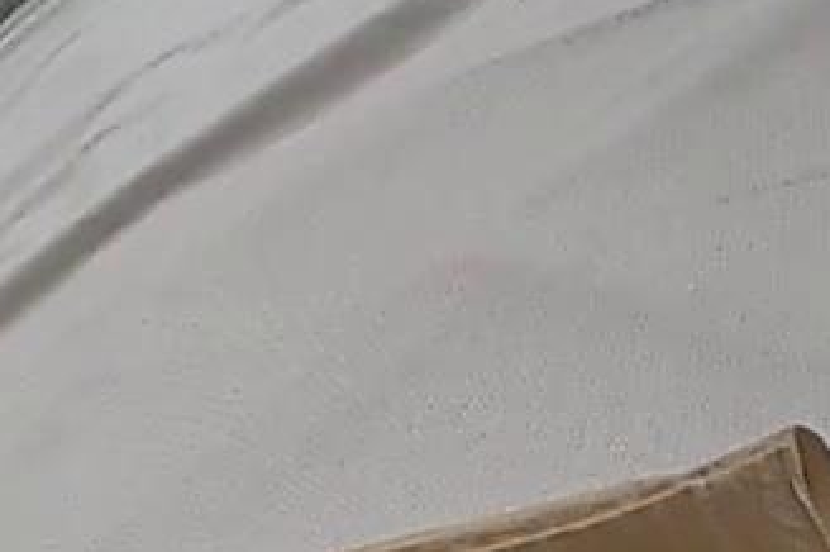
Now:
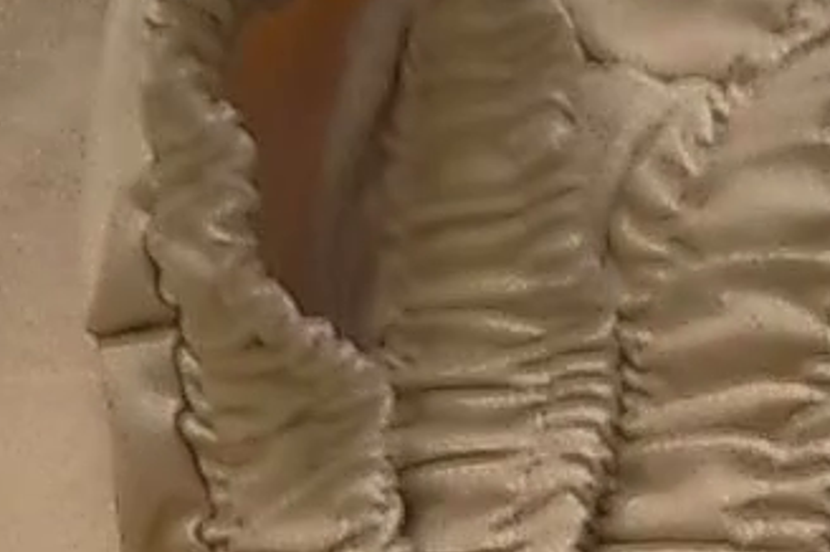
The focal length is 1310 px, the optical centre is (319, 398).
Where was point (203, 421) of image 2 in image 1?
out of view
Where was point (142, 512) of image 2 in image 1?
out of view
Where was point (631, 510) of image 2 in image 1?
out of view
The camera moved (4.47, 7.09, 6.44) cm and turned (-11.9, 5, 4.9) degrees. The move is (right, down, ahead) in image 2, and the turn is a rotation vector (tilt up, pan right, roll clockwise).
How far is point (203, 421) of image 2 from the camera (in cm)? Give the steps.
Match in image 1: out of view, so can't triangulate
Depth by eye ≈ 12.9 cm
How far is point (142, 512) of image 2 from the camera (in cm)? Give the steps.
Match in image 1: out of view, so can't triangulate
Depth by eye ≈ 14.1 cm
